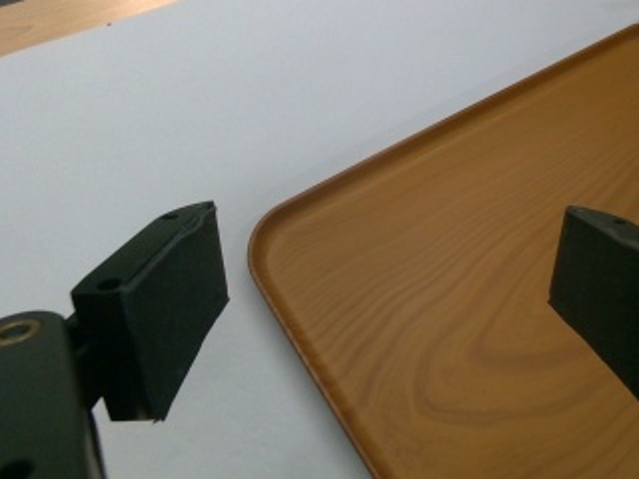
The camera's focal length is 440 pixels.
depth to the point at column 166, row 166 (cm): 28
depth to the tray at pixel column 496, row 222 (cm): 25
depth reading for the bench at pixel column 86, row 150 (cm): 29
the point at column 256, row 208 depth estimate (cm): 26
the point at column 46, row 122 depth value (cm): 30
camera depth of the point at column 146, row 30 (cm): 34
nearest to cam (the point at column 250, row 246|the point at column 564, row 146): point at column 250, row 246
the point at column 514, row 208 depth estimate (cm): 25
